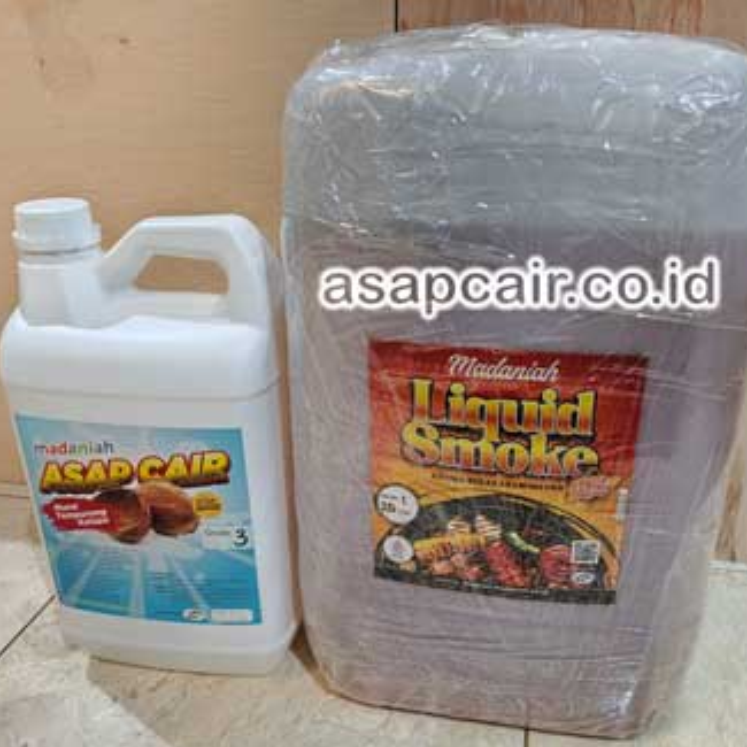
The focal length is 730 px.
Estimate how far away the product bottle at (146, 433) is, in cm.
52.4
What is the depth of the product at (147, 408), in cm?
52.4
